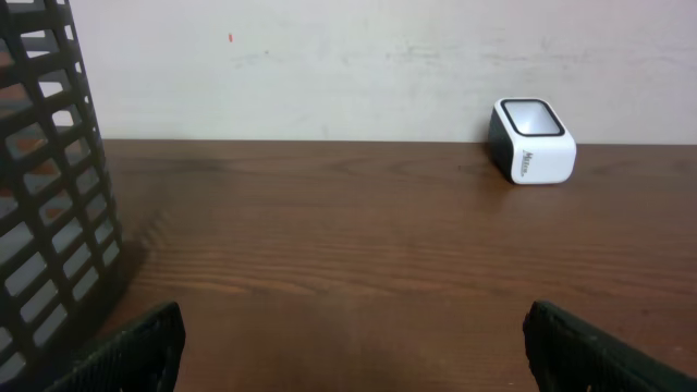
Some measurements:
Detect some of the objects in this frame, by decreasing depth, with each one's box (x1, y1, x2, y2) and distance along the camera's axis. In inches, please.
white cube speaker: [489, 98, 576, 184]; 18.4 in
dark gray plastic basket: [0, 0, 123, 387]; 9.4 in

